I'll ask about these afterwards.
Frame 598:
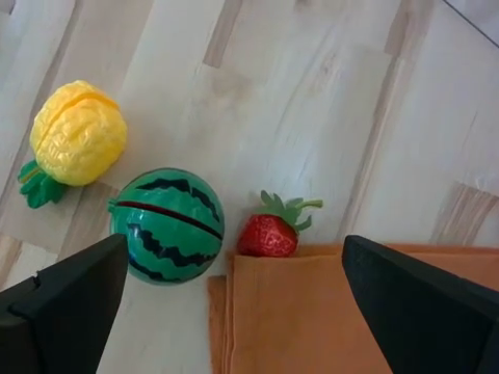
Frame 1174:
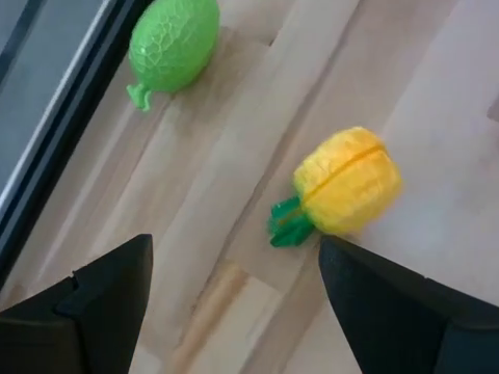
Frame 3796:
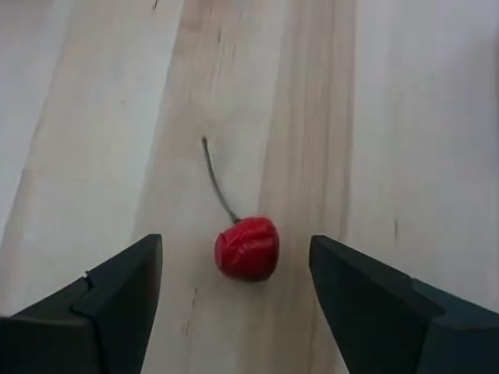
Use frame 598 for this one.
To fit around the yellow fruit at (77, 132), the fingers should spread 5 cm.
